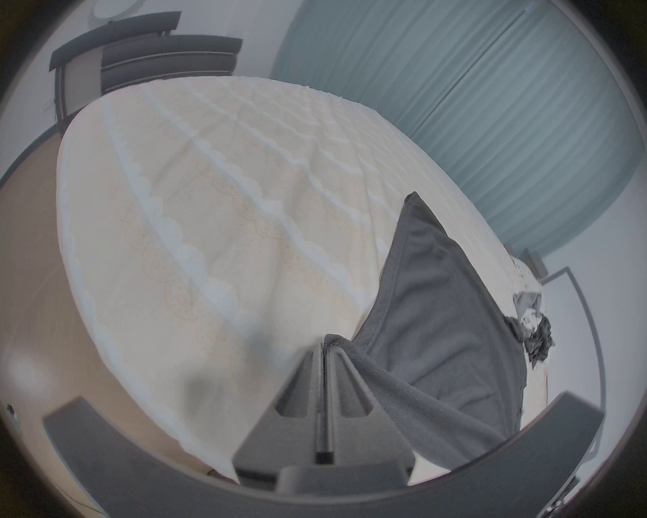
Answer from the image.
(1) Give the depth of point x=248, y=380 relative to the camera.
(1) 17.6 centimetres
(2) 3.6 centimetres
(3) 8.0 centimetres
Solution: 3
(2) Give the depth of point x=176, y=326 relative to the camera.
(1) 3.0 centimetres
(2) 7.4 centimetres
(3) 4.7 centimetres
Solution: 2
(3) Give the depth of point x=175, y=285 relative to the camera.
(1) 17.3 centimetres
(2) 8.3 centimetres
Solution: 2
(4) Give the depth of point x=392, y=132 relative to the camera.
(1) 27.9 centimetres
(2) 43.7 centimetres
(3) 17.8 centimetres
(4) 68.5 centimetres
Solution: 4
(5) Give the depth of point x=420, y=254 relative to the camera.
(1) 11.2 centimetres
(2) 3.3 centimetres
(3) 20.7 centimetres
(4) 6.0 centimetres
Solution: 3
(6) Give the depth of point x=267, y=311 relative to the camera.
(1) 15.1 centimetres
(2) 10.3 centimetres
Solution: 2
